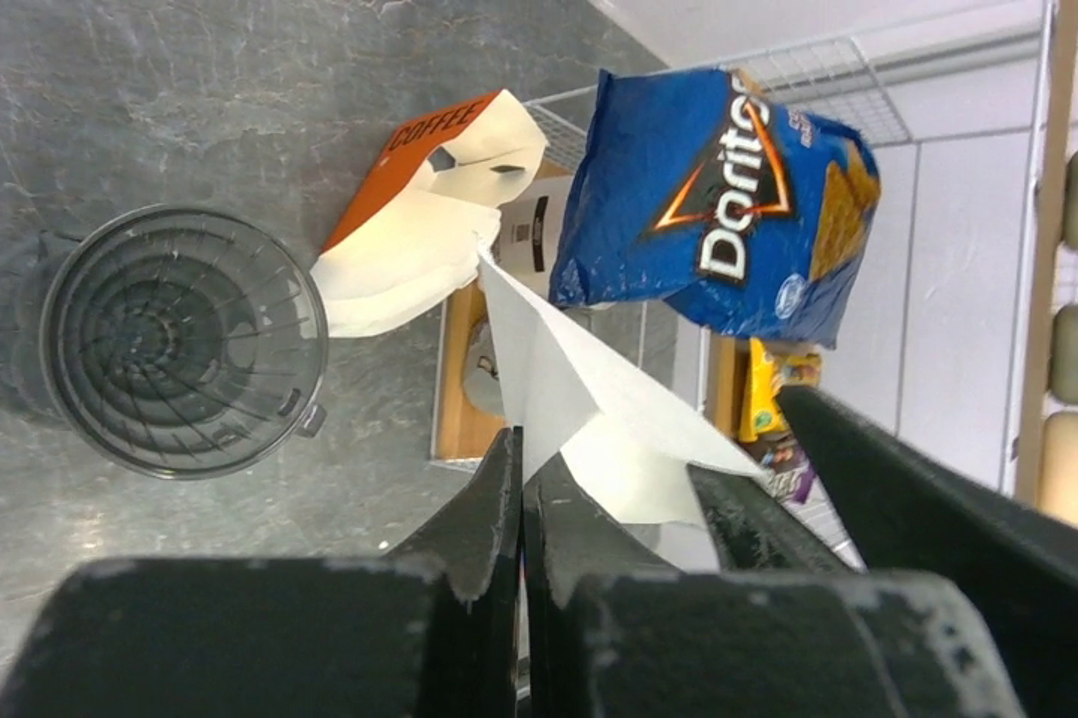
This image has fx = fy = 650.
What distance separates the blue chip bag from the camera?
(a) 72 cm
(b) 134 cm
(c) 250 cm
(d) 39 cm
(d) 39 cm

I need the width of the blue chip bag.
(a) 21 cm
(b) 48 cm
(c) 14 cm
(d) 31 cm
(a) 21 cm

